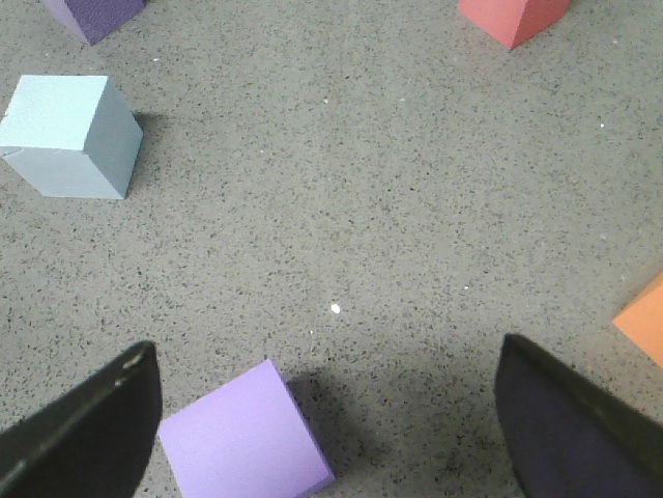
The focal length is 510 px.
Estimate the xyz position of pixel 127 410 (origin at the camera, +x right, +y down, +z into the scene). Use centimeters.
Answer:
(-3.8, 3.3, 9.8)

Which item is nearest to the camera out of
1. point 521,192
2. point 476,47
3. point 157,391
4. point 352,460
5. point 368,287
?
point 157,391

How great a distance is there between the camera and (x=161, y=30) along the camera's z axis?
0.441 meters

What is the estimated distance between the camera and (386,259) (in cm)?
33.4

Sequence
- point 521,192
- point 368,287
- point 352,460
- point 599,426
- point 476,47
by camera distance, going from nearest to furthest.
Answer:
point 599,426 → point 352,460 → point 368,287 → point 521,192 → point 476,47

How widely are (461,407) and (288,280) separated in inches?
5.07

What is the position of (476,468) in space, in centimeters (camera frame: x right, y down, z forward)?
(8.0, 12.4, 27.7)

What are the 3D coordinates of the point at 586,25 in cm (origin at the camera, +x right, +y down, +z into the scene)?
(20.9, -17.1, 41.7)

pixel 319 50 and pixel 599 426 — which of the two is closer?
pixel 599 426

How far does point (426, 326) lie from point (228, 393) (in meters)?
0.130

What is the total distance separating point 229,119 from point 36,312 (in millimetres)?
189

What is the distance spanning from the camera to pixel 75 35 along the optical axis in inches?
17.47

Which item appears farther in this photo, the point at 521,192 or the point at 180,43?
the point at 180,43

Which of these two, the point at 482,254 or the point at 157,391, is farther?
the point at 482,254

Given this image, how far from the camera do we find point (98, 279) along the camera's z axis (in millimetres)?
340

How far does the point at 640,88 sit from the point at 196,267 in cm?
35.1

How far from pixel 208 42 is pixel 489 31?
0.232 m

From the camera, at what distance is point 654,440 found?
7.4cm

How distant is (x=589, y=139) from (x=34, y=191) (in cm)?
40.2

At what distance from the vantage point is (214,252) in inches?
13.52

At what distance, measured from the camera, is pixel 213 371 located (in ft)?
1.009

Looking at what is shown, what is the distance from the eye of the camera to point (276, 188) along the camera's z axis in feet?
1.194

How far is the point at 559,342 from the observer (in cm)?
30.4
